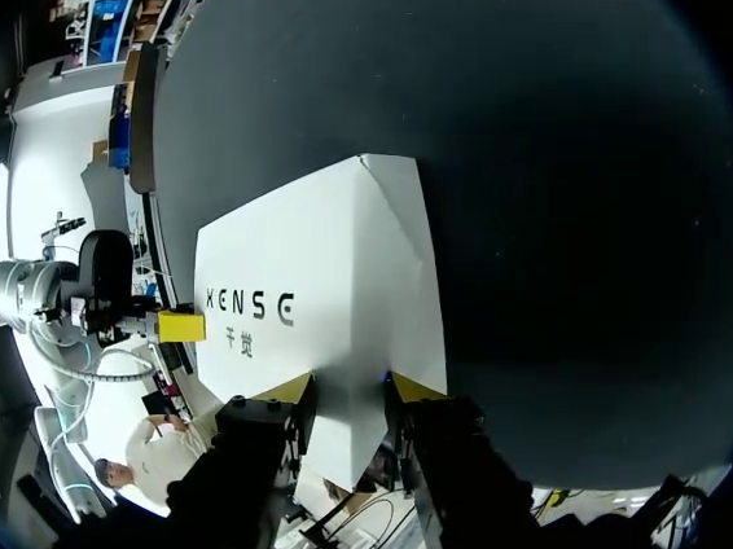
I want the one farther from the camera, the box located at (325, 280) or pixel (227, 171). pixel (227, 171)
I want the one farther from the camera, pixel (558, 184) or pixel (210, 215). pixel (210, 215)
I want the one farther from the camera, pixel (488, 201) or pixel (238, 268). pixel (238, 268)
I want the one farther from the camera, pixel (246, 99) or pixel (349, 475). pixel (246, 99)
